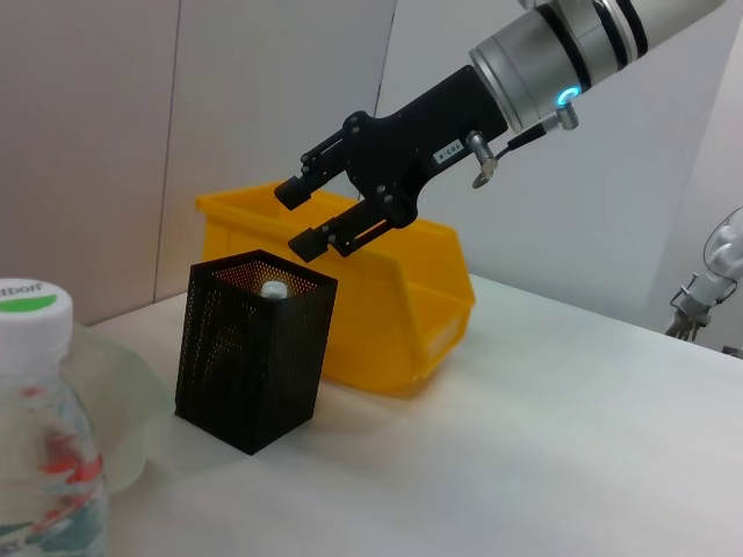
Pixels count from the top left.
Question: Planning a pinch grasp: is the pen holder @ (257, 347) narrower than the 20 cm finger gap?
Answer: yep

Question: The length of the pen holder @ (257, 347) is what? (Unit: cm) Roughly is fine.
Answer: around 14 cm

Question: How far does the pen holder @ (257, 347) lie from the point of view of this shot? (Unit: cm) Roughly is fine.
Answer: around 44 cm

